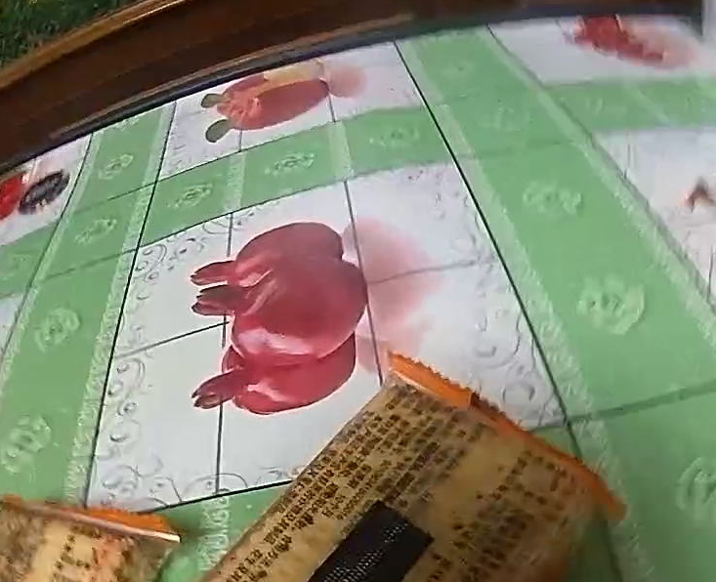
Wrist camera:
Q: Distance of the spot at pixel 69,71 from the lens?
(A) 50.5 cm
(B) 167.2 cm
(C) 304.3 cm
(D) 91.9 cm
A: (D)
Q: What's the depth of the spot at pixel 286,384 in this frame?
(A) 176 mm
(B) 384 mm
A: (A)
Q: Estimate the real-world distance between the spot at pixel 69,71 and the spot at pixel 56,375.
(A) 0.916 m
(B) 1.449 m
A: (A)
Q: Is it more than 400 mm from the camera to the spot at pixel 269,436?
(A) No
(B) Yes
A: (A)
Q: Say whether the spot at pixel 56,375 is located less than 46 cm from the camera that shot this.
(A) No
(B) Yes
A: (B)
